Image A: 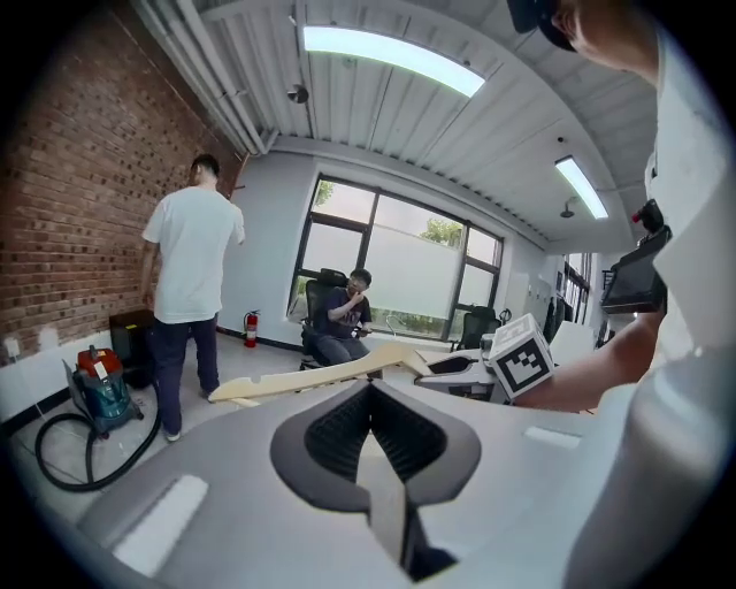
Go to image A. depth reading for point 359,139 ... 1.82 m
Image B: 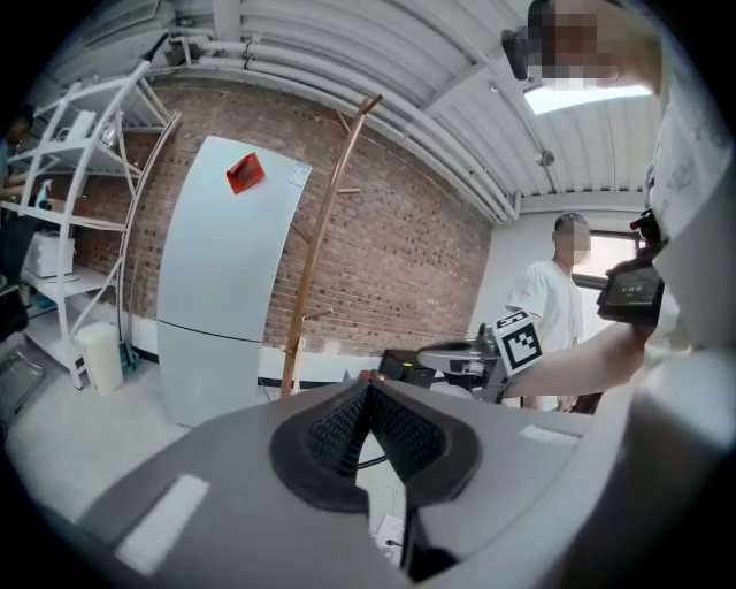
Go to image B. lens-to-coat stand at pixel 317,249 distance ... 0.47 m
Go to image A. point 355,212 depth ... 2.46 m
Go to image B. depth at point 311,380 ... 1.45 m
